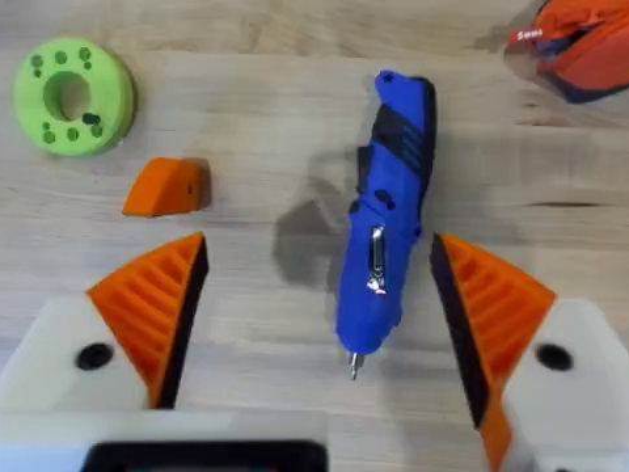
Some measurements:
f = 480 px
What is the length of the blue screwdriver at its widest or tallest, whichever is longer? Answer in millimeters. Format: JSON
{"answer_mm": 226}
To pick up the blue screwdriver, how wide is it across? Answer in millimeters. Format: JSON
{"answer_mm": 54}
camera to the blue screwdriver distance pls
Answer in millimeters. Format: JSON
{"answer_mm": 335}
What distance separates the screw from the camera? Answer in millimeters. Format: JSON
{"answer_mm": 356}
